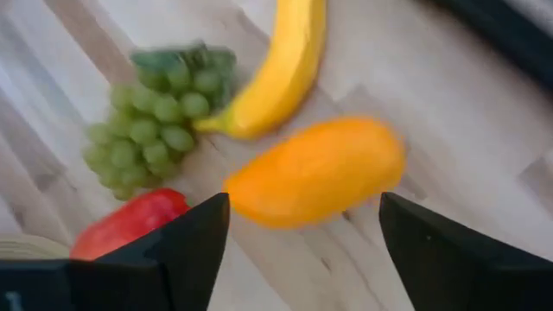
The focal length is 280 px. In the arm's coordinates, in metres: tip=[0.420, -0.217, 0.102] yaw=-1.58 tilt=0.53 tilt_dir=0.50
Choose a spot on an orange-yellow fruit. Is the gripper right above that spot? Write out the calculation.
Orange-yellow fruit: at (337, 164)
Where the gripper would land: (323, 198)
Gap right in the image: about 0.009 m
Gap up in the image: about 0.019 m
Image right, in the arm's axes = (cos(yaw), sin(yaw)) = (cos(-1.58), sin(-1.58)) = (-0.009, -1.000)
Image up, in the arm's axes = (-sin(yaw), cos(yaw)) = (1.000, -0.009)
Move = gap right * image right + gap up * image up = 0.009 * (-0.009, -1.000) + 0.019 * (1.000, -0.009) = (0.019, -0.009) m
Goal = tip + move = (0.420, -0.217) + (0.019, -0.009) = (0.439, -0.226) m
Distance to move = sqrt(0.019^2 + (-0.009)^2) = 0.021 m
Lined up (within 0.02 m)? 0.021 >= 0.02, so no
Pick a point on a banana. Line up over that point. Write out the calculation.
Banana: at (263, 104)
Where the gripper would land: (323, 198)
Gap right in the image: about -0.043 m
Gap up in the image: about 0.063 m
Image right, in the arm's axes = (cos(yaw), sin(yaw)) = (cos(-1.58), sin(-1.58)) = (-0.009, -1.000)
Image up, in the arm's axes = (-sin(yaw), cos(yaw)) = (1.000, -0.009)
Move = gap right * image right + gap up * image up = -0.043 * (-0.009, -1.000) + 0.063 * (1.000, -0.009) = (0.063, 0.042) m
Goal = tip + move = (0.420, -0.217) + (0.063, 0.042) = (0.483, -0.175) m
Distance to move = sqrt(0.063^2 + 0.042^2) = 0.076 m
Lined up before moving (within 0.02 m)? 0.076 >= 0.02, so no
